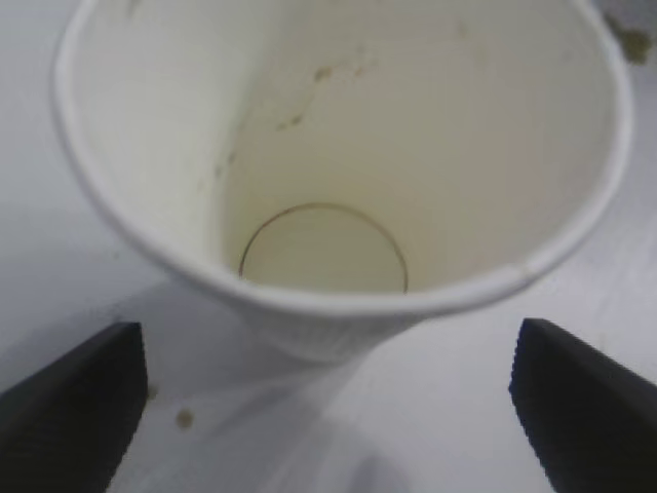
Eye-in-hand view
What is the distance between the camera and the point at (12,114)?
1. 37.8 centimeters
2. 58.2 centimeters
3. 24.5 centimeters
3
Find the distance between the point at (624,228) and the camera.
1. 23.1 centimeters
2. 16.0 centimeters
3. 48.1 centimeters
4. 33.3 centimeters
1
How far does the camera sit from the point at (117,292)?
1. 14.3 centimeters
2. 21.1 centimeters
2
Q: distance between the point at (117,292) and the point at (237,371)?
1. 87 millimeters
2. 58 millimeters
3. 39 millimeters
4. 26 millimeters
2
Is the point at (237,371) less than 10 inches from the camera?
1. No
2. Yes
2
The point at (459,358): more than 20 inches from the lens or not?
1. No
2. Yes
1
